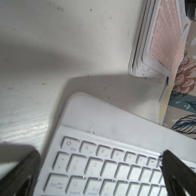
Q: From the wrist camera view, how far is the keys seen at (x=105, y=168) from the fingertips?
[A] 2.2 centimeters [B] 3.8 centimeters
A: [A]
